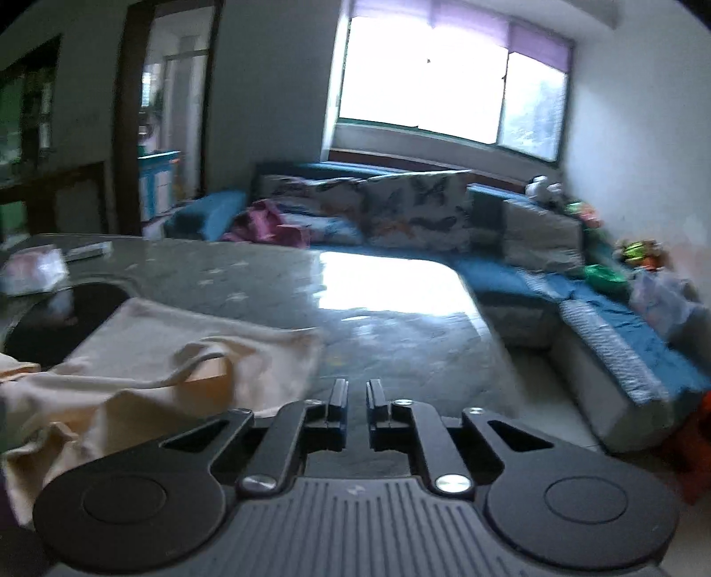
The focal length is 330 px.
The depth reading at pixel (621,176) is 1.67 metres.
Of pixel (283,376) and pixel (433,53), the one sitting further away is pixel (433,53).
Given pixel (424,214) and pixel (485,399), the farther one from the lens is pixel (424,214).
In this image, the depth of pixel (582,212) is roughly 1.90 metres.
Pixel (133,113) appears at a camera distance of 1.76 metres.
